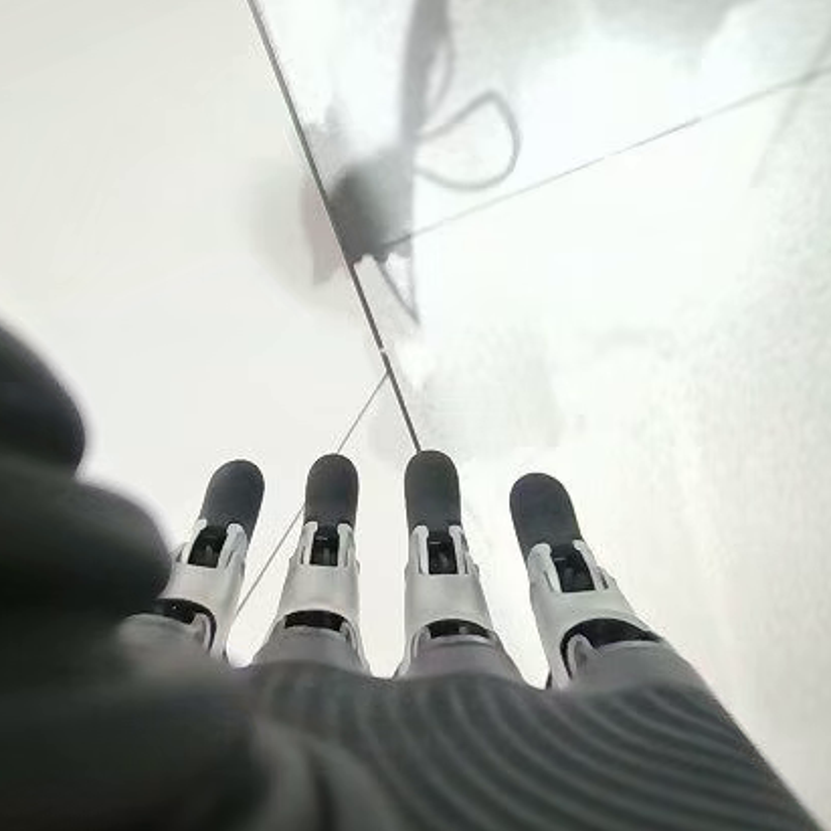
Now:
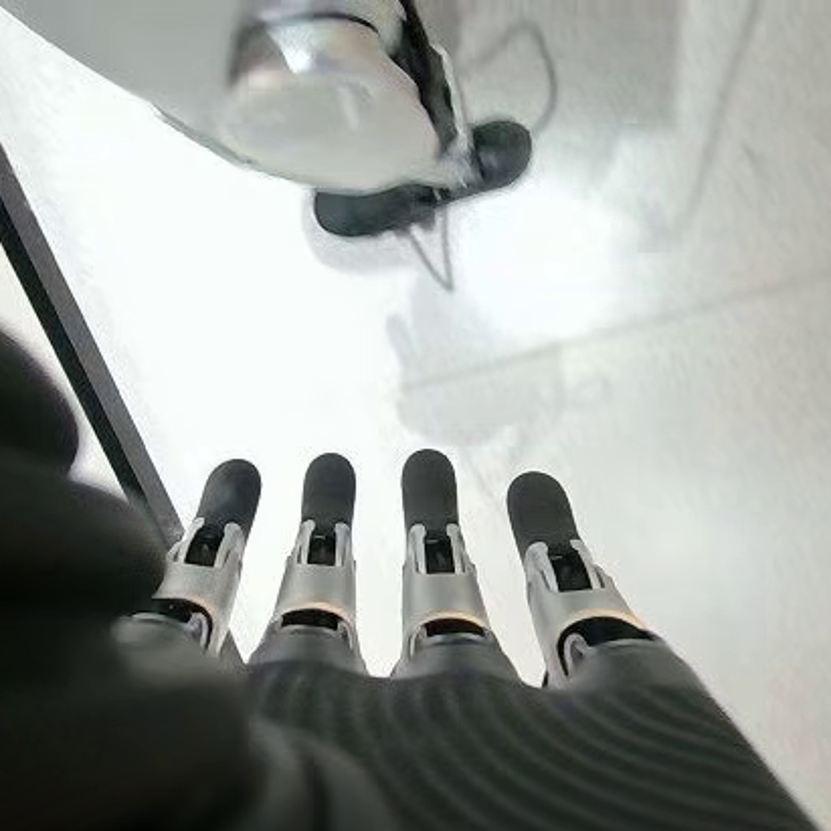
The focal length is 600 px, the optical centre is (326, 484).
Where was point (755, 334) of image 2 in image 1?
out of view
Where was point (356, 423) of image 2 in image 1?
[607, 166]
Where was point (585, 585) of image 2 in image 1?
on the gripper
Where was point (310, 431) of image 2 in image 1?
[543, 187]
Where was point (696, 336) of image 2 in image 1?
out of view
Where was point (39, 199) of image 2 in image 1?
out of view
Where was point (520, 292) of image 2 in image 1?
out of view
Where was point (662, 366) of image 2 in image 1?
out of view
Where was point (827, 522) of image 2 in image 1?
out of view
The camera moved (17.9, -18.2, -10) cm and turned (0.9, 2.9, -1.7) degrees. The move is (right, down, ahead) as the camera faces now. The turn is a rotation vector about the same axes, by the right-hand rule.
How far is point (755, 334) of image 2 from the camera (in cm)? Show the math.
Match in image 1: out of view, so can't triangulate
Estimated depth ≈ 48.5 cm
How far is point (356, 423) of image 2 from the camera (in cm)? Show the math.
Match in image 1: (607, 166)
Lens distortion: small
Corrected for the turn = (607, 166) rotated by (-0.9, -2.9, 1.7) degrees = (578, 193)
Shift in y = 193 - 423 = -230 px
Pixels from centre = 193 - 484 = -291 px
Depth = (focal length · move down - pixels from centre · move ahead) / shift = (600 · (-18.2) - (-291) · (-10)) / (-230) = (-10920 - 2910) / (-230) = -13830 / (-230) = 60.1 cm
